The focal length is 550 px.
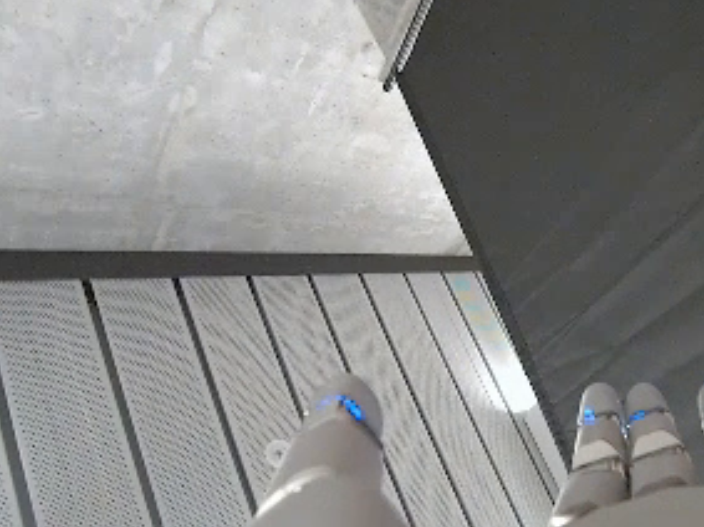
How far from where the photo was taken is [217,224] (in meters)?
1.721

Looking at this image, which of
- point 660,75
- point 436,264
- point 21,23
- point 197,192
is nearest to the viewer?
point 660,75

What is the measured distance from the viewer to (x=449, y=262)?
2.292 m

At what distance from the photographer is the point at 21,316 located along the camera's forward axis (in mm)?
1475

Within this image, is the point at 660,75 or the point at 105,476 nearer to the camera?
the point at 660,75

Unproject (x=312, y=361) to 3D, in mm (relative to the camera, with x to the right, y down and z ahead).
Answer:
(-103, 273, 1715)

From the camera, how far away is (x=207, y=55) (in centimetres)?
133.1

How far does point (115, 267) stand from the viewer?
1653mm

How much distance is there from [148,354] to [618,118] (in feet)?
3.981

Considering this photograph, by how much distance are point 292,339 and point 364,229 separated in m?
0.439

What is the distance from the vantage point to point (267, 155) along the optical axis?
5.190ft

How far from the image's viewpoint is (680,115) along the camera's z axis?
74.2 centimetres

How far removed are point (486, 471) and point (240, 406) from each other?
766 mm

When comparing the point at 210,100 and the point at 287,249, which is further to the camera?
the point at 287,249

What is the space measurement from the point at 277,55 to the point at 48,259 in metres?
0.720

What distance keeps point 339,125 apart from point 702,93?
1002 millimetres

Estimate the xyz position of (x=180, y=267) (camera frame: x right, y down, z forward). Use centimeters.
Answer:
(-44.0, 2.4, 173.6)

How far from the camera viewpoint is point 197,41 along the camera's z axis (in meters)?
1.299

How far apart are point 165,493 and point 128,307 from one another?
46.6cm

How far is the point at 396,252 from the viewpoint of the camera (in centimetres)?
214.9

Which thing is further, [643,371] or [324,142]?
[324,142]

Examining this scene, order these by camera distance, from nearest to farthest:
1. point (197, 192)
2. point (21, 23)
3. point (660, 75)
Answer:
point (660, 75) → point (21, 23) → point (197, 192)

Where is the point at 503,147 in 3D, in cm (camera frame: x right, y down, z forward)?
(29.9, -20.9, 107.8)
